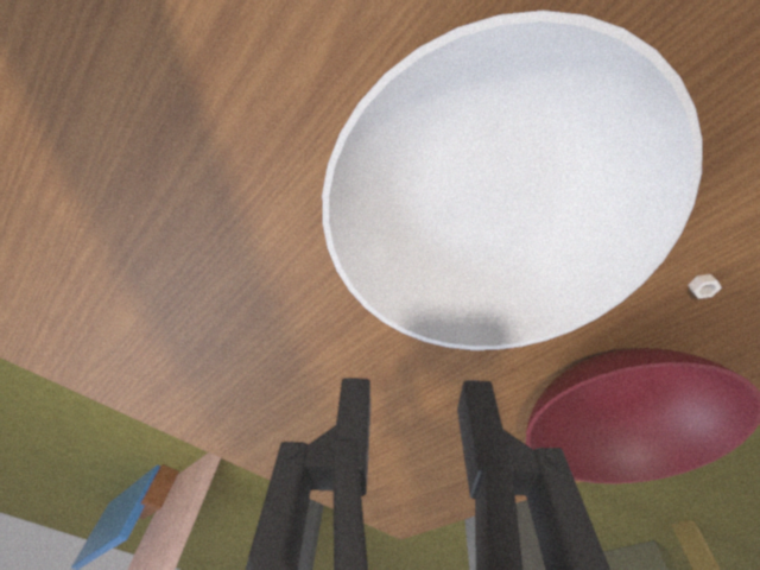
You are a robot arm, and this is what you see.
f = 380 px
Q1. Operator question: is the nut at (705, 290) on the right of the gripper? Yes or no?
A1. yes

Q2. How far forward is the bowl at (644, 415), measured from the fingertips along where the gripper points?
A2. around 105mm

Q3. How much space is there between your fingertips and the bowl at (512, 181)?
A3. around 135mm

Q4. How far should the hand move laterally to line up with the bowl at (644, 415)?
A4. right by 205mm

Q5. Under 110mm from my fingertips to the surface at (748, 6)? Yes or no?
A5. no

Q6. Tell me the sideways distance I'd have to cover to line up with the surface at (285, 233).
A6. left by 75mm

